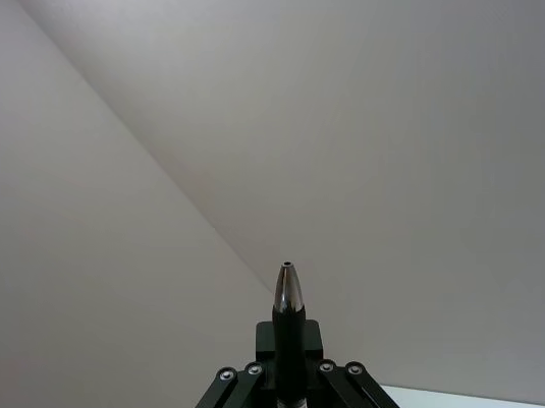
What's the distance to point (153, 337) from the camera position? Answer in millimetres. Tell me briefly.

In camera coordinates, point (153, 337) has a depth of 705 millimetres.

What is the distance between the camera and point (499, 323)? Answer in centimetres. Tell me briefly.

Along the camera's viewing axis, point (499, 323) is 42.7 centimetres out.

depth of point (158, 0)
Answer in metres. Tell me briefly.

In this image, the depth of point (158, 0) is roughly 0.499 metres.

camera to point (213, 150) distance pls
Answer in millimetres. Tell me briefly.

The z-distance from the camera to point (213, 150) is 633 millimetres.

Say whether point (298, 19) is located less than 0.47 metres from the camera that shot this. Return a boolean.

true

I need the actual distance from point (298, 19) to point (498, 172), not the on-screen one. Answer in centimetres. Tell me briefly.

The straight-line distance between point (298, 19) and point (498, 172) is 22.1 centimetres.

